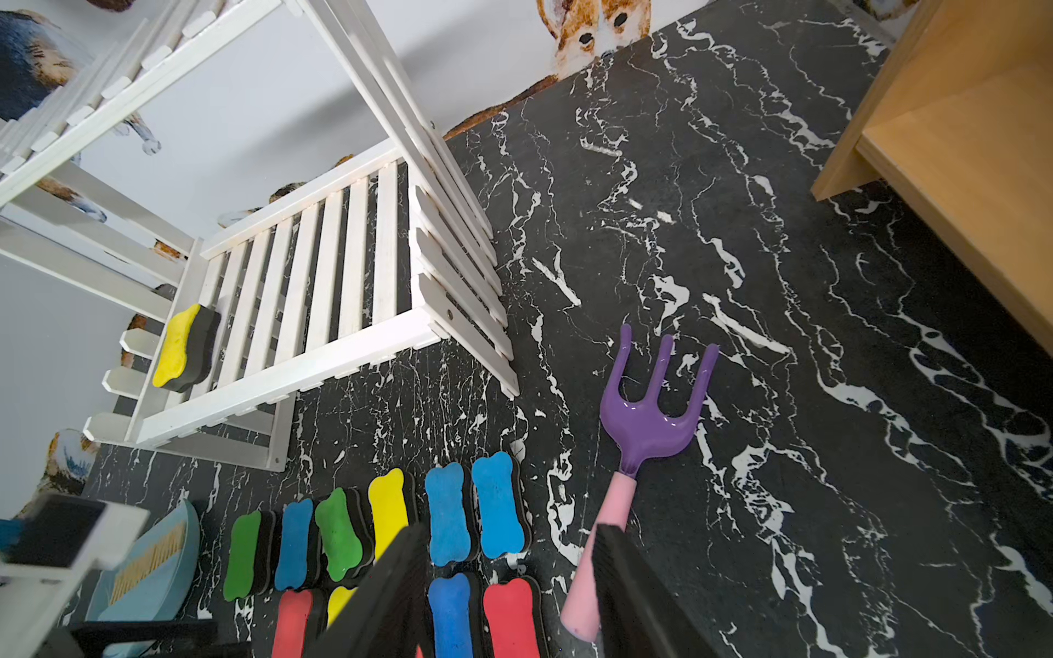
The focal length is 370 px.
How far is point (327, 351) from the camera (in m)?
0.254
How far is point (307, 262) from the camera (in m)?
0.330
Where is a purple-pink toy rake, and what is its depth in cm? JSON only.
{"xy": [649, 435], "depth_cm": 28.1}
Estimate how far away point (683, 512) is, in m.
0.263
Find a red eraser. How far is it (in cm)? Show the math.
Location: (513, 599)
Endpoints: (487, 623), (539, 616)
Apparent span = √((539 - 487)² + (623 - 616)²) = 52 px
Physical span ≈ 3.9 cm
Distance from the camera = focal length · physical span / apparent span = 370 · 3.9 / 52 = 27.8 cm
